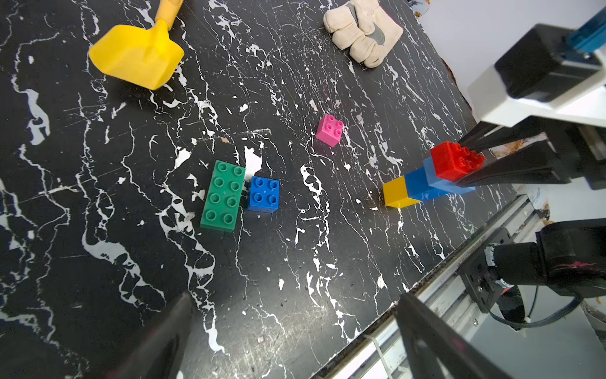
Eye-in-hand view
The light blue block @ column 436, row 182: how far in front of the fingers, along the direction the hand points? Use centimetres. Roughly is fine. Approximately 14 cm
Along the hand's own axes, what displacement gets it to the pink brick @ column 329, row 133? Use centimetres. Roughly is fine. Right: 5 cm; up: 2 cm; forward: 23 cm
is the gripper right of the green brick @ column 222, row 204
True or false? True
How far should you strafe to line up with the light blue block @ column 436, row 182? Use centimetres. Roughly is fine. Right: 15 cm
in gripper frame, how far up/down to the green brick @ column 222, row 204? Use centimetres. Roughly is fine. Down: 2 cm
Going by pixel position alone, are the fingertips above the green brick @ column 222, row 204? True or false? False
